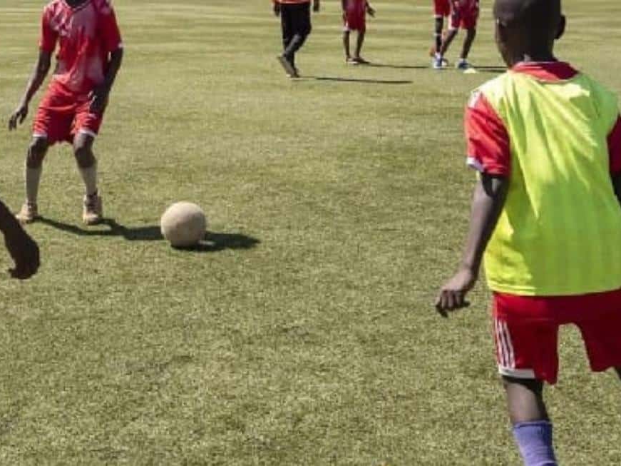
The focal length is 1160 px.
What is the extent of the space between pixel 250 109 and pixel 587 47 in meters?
12.7

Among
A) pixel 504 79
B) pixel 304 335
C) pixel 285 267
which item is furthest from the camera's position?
pixel 285 267

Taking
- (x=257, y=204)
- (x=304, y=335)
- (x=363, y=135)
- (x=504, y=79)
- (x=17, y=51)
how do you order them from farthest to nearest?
(x=17, y=51), (x=363, y=135), (x=257, y=204), (x=304, y=335), (x=504, y=79)

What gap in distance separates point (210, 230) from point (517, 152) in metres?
5.21

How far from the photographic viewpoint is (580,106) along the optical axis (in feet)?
12.1

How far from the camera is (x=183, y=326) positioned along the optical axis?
6.46m

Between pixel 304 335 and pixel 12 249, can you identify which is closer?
pixel 12 249

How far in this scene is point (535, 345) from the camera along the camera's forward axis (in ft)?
12.5

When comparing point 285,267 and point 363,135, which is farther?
point 363,135

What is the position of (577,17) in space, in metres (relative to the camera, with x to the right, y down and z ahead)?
(8.49, -6.86, 37.35)

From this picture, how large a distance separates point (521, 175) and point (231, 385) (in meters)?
2.34

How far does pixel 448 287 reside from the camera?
12.2 ft

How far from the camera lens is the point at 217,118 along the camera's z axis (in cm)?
1423

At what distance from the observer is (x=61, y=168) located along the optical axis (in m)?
10.9

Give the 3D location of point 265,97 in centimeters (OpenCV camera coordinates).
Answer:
(-63, -190, 1632)

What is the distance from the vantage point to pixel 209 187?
10.2 meters

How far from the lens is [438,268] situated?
775 centimetres

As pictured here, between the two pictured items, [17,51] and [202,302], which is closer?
[202,302]

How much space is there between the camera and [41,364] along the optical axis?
5811mm

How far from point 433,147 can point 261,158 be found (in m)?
1.90

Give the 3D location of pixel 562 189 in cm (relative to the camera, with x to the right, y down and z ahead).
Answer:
(79, -14, 365)

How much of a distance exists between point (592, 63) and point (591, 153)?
19037 mm

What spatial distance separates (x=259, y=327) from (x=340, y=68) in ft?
47.2
